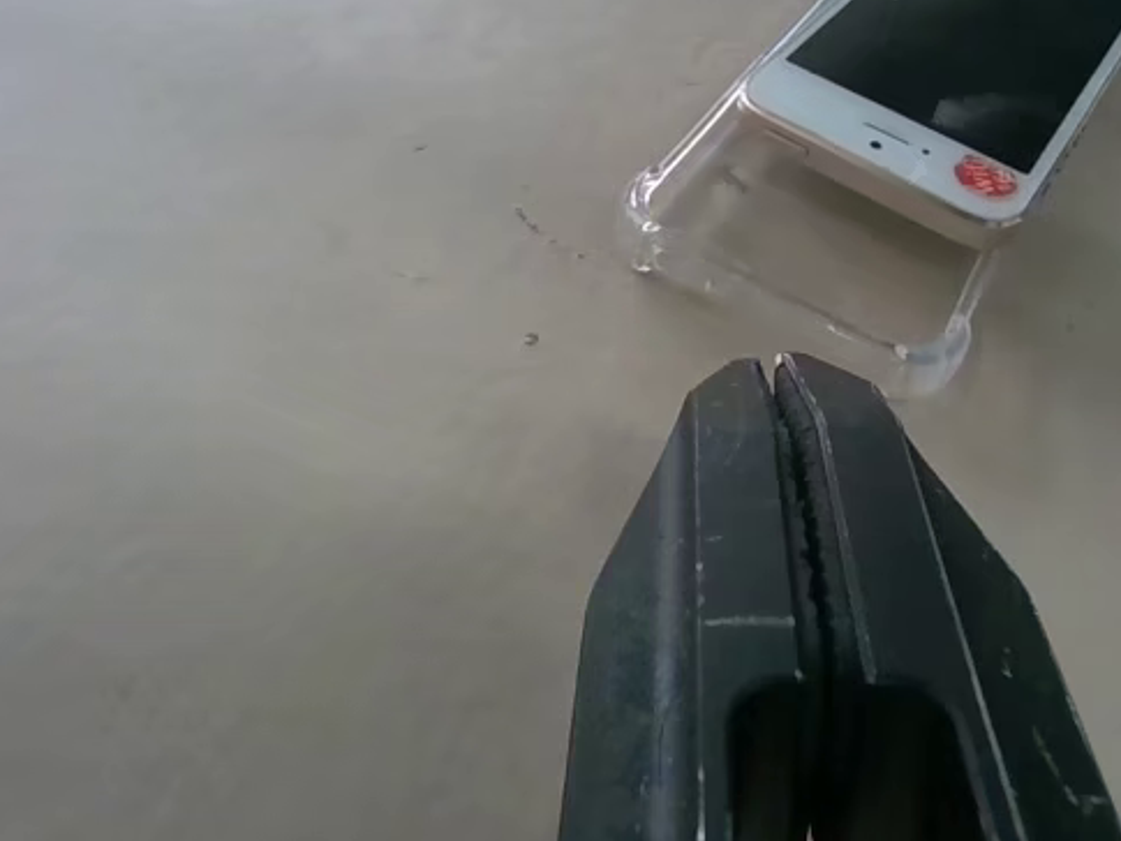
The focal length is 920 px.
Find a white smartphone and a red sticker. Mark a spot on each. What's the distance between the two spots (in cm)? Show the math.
White smartphone: pixel (941, 91), depth ≈ 17.5 cm
Red sticker: pixel (976, 172), depth ≈ 16.2 cm
Difference in the image plane ≈ 1.8 cm
Depth difference = 17.5 − 16.2 = 1.3 cm
Total distance = √(difference in the image plane² + depth difference²) = √(1.8² + 1.3²) = 2.2 cm
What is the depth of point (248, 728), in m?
0.103
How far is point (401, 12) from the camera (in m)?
0.189
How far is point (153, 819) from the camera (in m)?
0.097
